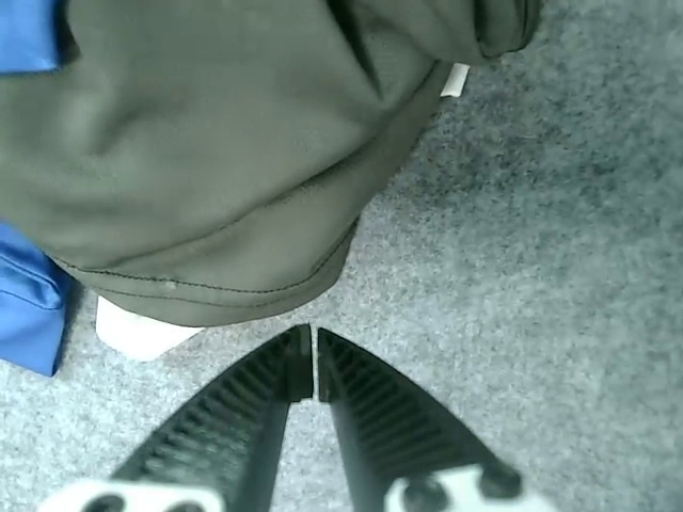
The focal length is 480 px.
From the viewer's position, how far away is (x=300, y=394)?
0.402 feet

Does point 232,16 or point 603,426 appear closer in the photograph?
point 232,16

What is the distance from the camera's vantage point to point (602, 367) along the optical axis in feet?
0.57

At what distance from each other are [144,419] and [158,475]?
14.8 cm

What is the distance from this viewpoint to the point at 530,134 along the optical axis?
0.16 m

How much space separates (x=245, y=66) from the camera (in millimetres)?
126

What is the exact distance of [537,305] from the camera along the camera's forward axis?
173mm

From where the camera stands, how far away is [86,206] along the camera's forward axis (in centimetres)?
14.9

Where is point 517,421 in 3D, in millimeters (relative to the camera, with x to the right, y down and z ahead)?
(69, 64, 182)

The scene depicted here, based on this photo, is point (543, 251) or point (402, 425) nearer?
point (402, 425)

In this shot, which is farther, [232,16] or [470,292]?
[470,292]

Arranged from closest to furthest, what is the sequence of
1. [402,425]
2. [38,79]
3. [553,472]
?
[402,425] → [38,79] → [553,472]

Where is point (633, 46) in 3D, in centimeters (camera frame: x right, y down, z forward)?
(9.4, -6.4, 15.1)

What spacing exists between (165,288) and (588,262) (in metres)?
0.15

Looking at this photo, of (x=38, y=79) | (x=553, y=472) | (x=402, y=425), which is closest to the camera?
(x=402, y=425)

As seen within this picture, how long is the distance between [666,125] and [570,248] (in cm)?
4.8

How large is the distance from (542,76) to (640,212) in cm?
5.6

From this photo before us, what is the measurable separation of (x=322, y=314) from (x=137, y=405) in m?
0.10

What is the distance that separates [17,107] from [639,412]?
224mm

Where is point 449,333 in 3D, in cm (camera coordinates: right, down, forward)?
(4.4, 3.0, 18.0)

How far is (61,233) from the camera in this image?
6.29 inches

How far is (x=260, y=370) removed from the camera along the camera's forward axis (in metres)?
0.11

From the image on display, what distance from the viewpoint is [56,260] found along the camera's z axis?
0.592ft
